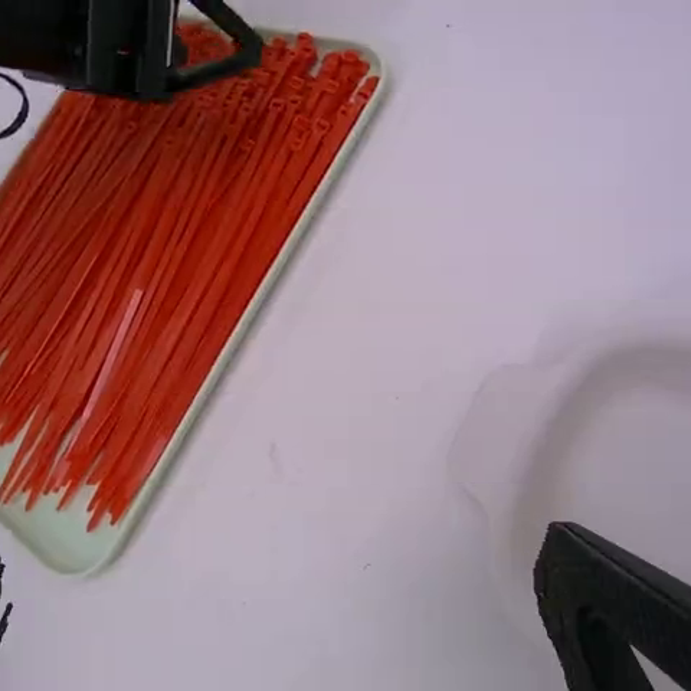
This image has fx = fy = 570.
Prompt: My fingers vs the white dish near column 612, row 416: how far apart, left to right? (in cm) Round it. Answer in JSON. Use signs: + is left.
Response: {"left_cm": -15}

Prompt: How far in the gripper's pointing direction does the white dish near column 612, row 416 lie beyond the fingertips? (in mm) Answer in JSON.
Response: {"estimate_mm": 144}

